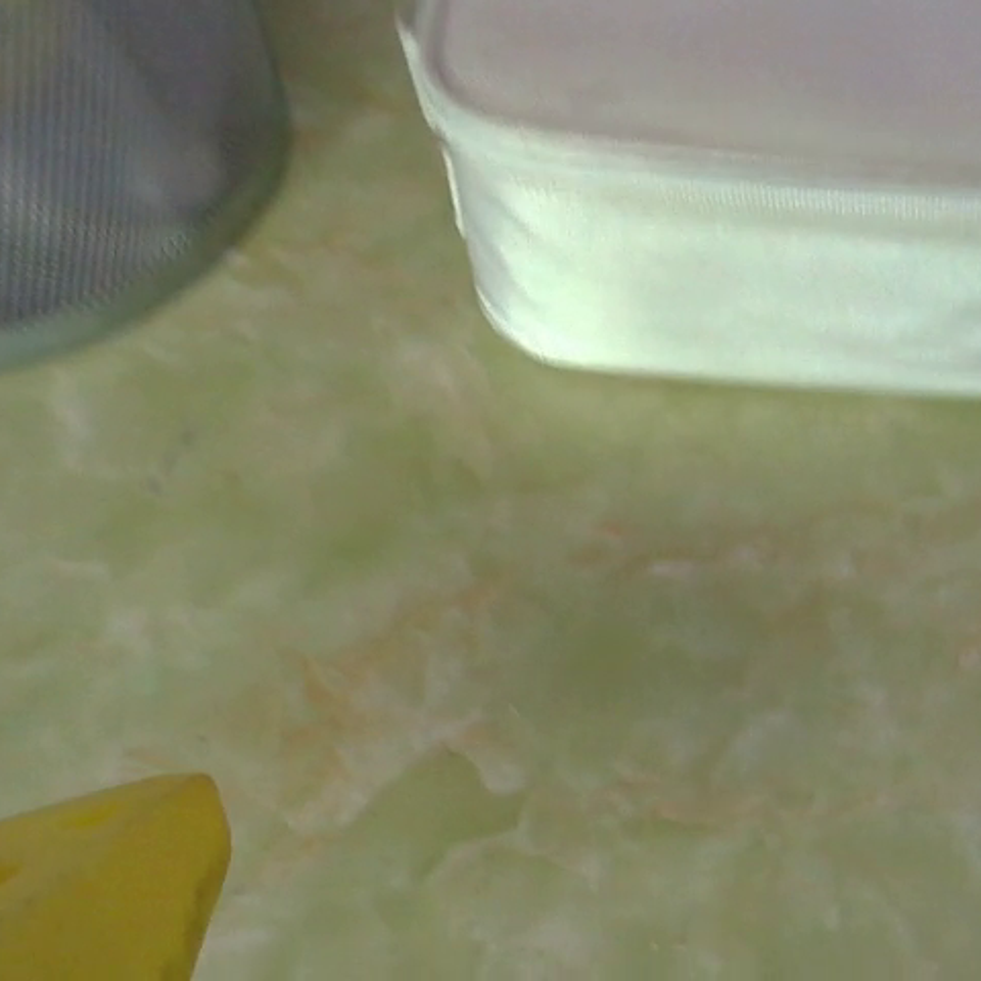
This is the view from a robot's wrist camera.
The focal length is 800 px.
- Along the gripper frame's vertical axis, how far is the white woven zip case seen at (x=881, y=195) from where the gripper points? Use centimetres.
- Move the gripper 5.7cm up.
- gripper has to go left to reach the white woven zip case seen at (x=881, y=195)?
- No.
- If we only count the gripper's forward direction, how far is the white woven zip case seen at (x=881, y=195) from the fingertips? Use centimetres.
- 13.7cm or so.
